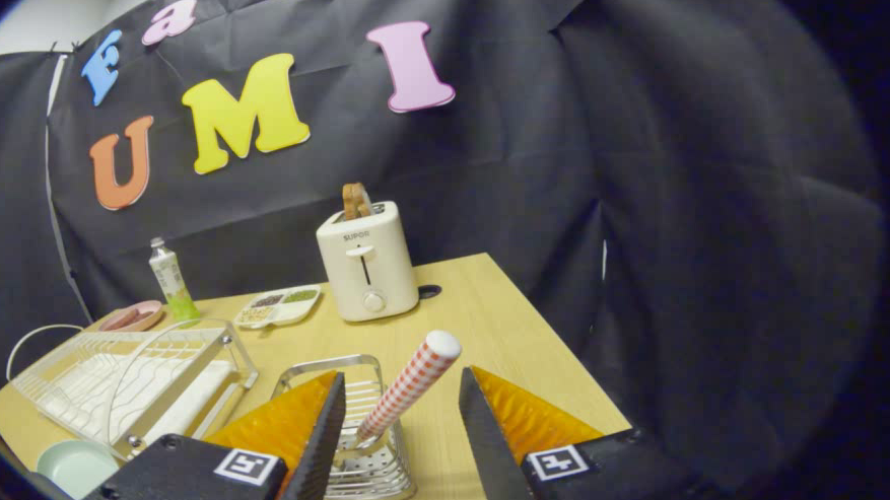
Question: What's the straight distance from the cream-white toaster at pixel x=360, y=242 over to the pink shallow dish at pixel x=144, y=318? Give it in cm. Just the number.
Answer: 60.3

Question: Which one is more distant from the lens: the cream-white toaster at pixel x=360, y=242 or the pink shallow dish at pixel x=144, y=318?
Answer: pink shallow dish

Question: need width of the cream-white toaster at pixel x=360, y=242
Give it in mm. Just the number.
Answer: 117

